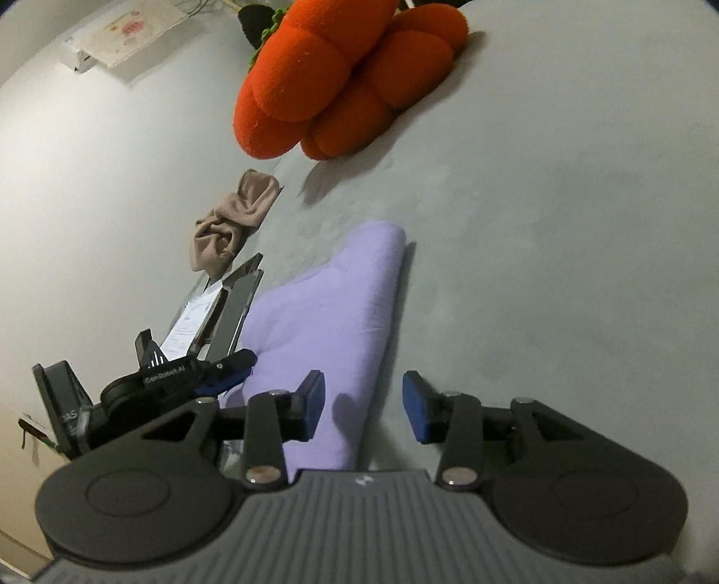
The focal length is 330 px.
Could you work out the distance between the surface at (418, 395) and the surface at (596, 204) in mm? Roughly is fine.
117
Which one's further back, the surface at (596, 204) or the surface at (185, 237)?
surface at (185, 237)
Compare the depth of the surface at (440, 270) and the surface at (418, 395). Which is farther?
surface at (440, 270)
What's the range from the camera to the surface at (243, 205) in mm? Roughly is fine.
813
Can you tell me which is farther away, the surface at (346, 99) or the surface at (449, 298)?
surface at (346, 99)
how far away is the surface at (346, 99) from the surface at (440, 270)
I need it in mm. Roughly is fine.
338
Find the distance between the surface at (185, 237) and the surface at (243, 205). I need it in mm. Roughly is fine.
1058
